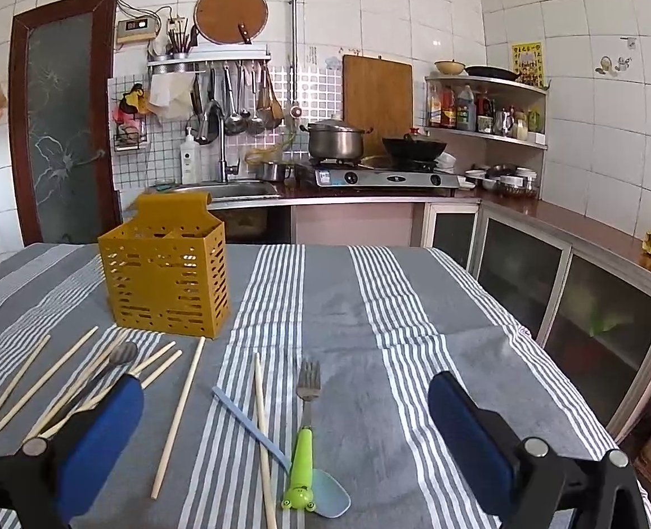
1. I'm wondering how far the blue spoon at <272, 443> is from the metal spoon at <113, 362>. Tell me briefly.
Looks like 21.5 cm.
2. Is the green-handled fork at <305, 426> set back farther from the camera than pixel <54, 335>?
Nope.
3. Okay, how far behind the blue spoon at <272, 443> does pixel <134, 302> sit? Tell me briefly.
It's 14.1 cm farther away.
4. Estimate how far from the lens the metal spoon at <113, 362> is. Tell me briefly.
The camera is 32.8 cm from the metal spoon at <113, 362>.
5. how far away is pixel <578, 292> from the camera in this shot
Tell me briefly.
104.9 cm from the camera.
